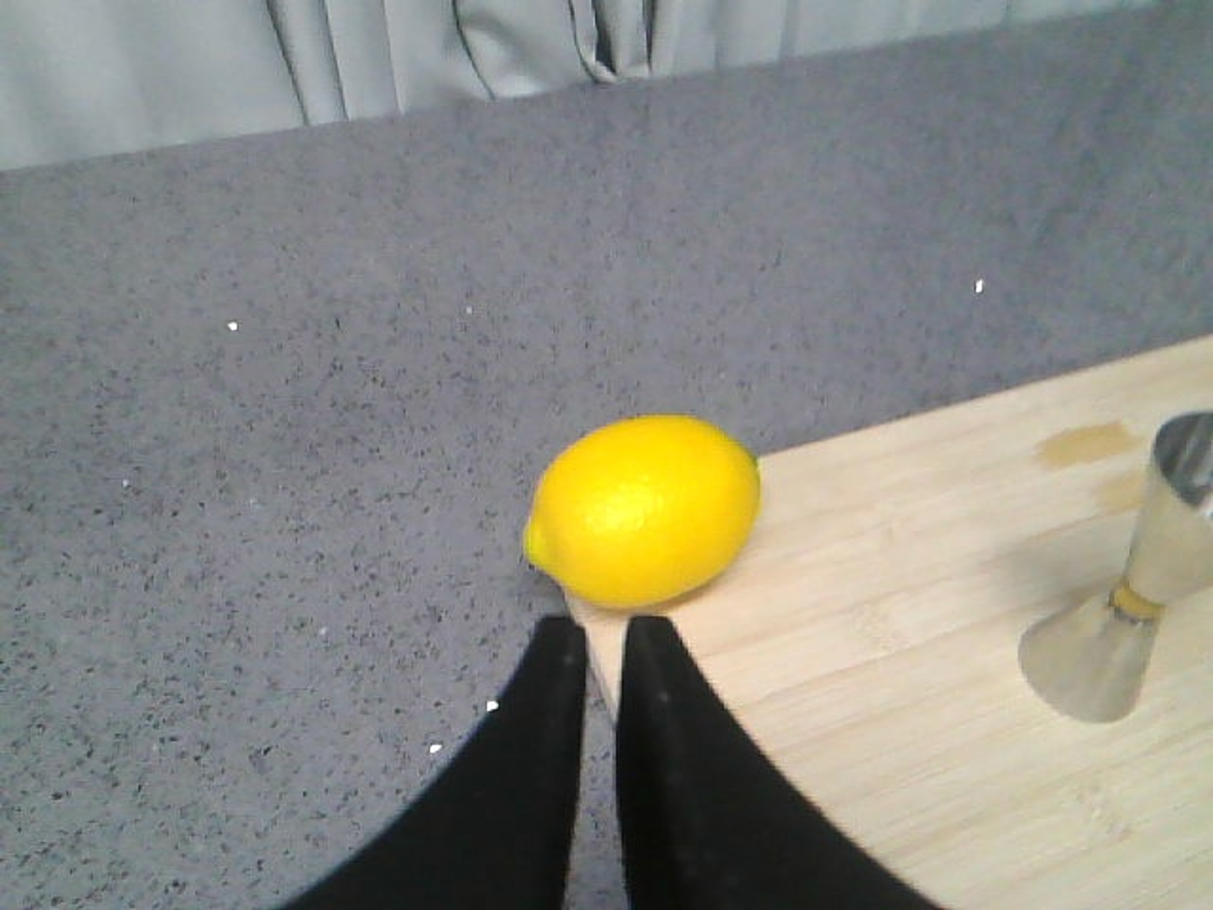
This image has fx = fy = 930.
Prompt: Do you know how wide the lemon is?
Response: ~6.8 cm

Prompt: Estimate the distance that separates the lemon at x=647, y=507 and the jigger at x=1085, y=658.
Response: ~15.7 cm

